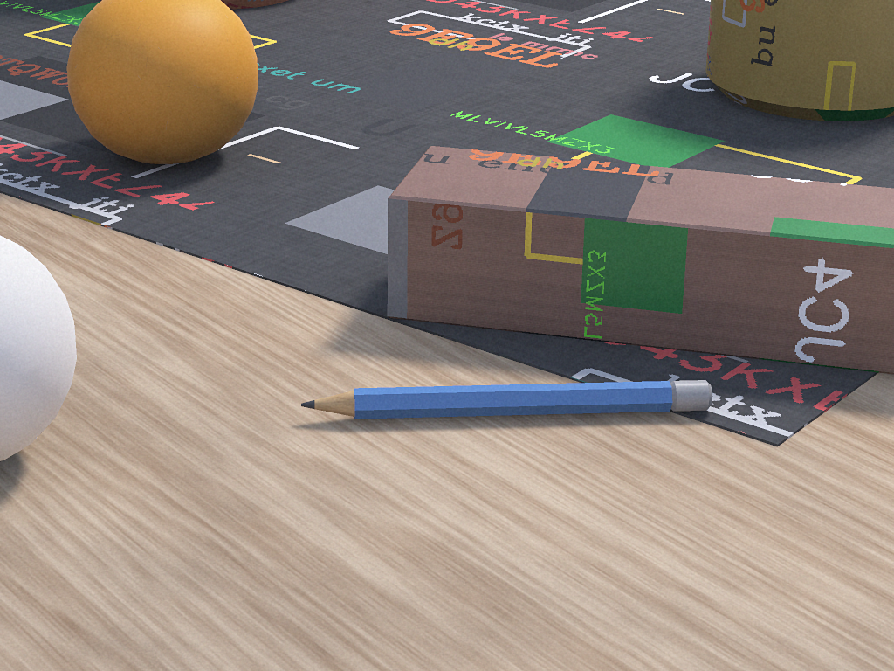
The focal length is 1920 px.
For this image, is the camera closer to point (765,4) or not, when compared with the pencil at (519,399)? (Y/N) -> N
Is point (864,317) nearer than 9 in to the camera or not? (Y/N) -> N
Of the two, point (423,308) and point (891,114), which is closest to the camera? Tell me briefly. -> Should be point (423,308).
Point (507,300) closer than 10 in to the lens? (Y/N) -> N
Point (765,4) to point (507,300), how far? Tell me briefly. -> roughly 8.9 in
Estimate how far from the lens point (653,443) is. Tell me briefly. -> Roughly 18.5 in from the viewpoint.
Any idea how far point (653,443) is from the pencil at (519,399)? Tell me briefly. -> Estimated: 1.4 in.
